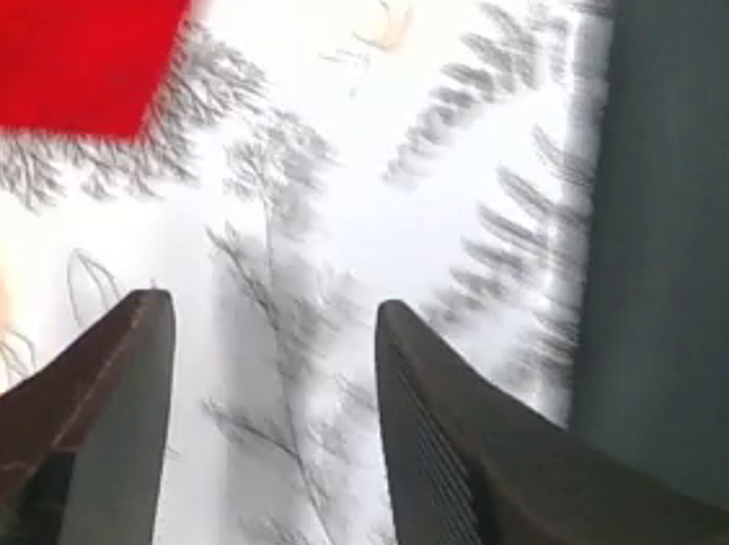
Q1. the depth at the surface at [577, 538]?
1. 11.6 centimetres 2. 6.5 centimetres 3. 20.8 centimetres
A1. 2. 6.5 centimetres

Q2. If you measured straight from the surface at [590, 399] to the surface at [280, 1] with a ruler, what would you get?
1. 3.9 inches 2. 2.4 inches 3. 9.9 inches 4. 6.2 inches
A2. 1. 3.9 inches

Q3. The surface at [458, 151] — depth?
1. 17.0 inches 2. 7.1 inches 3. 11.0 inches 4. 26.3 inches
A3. 2. 7.1 inches

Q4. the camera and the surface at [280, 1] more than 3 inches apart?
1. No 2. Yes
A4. 2. Yes

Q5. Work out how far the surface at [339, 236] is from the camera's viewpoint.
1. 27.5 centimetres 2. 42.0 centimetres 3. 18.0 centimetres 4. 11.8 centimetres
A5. 3. 18.0 centimetres

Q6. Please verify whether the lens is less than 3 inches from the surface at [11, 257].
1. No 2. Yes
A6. 1. No

